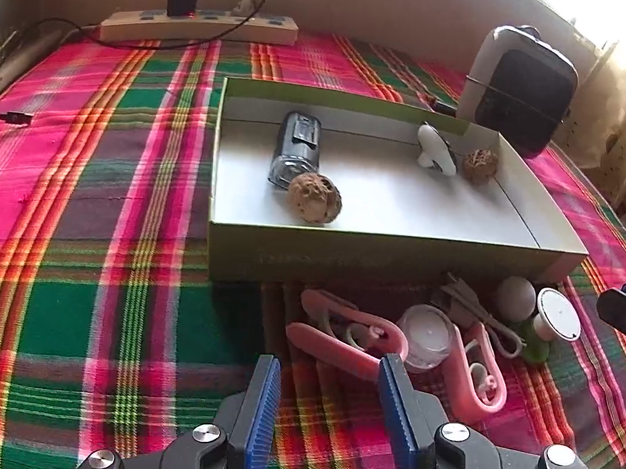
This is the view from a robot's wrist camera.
Operator: Judging by the image, how wide do you think the walnut is? A rough figure will do.
Robot: 29 millimetres
Operator: Estimate the distance that separates the walnut at column 315, row 199 and the plaid bench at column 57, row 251. A rough figure will do.
Robot: 134 millimetres
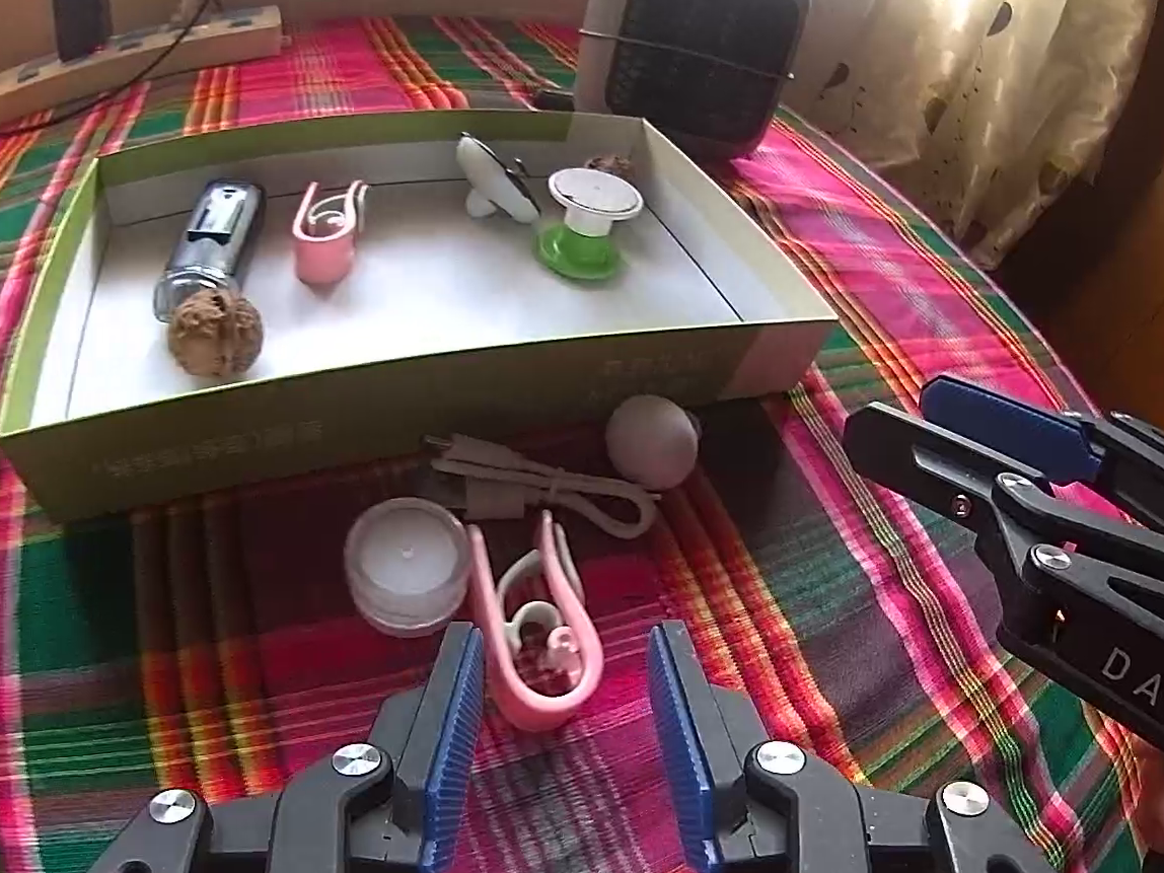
Operator: Estimate the distance that separates the green-based stand at column 583, row 223 and the walnut at column 213, row 335. A rough figure will do.
Robot: 131 millimetres
